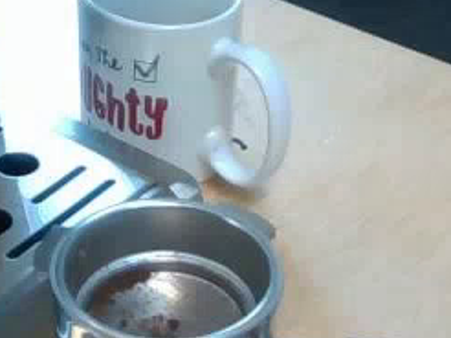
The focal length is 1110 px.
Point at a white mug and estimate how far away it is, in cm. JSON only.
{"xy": [162, 46], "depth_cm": 51.8}
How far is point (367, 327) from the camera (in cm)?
51.2
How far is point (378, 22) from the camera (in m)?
1.114
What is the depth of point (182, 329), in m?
0.312
